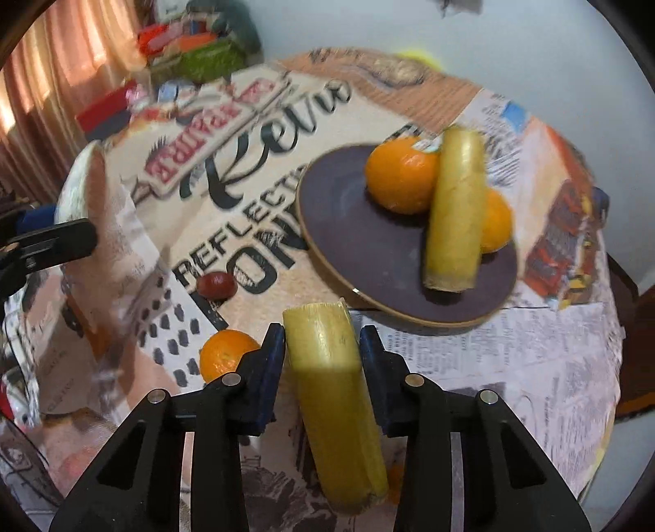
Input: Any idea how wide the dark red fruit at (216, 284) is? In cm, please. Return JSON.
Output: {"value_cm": 2.0}
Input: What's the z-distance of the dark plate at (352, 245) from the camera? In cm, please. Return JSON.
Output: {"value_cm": 17.0}
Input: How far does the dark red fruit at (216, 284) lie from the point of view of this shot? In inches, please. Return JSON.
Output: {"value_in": 6.1}
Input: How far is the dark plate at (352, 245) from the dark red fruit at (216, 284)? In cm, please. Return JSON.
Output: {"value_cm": 9.4}
